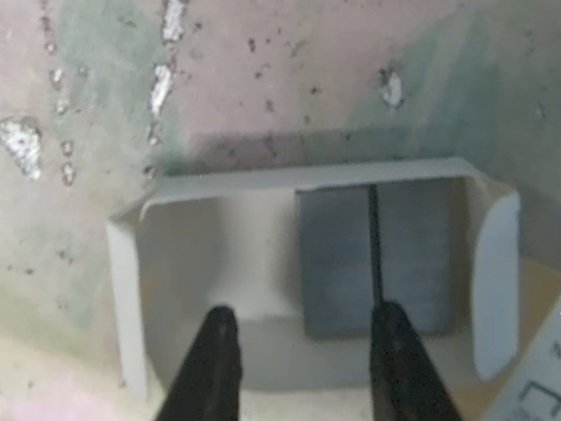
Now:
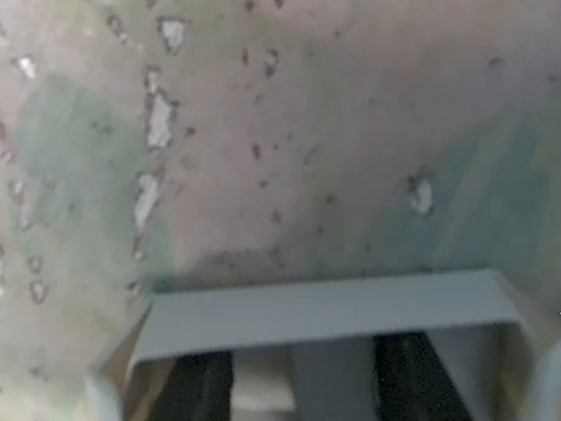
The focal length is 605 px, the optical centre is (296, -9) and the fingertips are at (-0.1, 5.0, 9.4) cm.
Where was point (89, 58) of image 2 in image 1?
out of view
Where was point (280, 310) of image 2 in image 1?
[271, 181]
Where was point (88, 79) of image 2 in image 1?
out of view
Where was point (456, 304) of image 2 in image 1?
[421, 174]
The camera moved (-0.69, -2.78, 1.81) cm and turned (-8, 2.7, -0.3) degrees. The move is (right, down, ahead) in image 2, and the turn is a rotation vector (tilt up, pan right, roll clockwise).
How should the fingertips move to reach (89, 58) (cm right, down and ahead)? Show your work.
Same point in image 1: out of view, so can't triangulate
Depth ≈ 8.3 cm
Right of the camera = (x - centre x) × depth / focal length = (89 - 296) × 8.3 / 605 = -2.8 cm
Down from the camera = (y - centre y) × depth / focal length = (58 - (-9)) × 8.3 / 605 = 0.9 cm
Offset = (right, down, depth) - fingertips = (-2.8, 0.9, 8.3) - (-0.1, 5.0, 9.4) = (-2.7, -4.1, -1.1) cm
Between the fingers? no
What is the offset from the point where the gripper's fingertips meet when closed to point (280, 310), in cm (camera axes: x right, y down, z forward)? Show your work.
Same point in image 1: (271, 181)
Lens distortion: small
Without the rotation = (271, 181) rotated by (8, -2.7, 0.3) degrees = (243, 92)
Disparity in y = 92 - 310 = -218 px
Pixels from centre = 92 - (-9) = 101 px
Depth = (focal length × move down - pixels from centre × move ahead) / disparity = (605 × (-2.78) - 101 × 1.81) / (-218) = (-1681.9 - 182.81) / (-218) = -1864.71 / (-218) = 8.6 cm
Right of the camera ≈ -0.2 cm
Down from the camera ≈ 4.2 cm
Offset = (right, down, depth) - fingertips = (-0.2, 4.2, 8.6) - (-0.1, 5.0, 9.4) = (-0.1, -0.8, -0.8) cm
Between the fingers? maybe
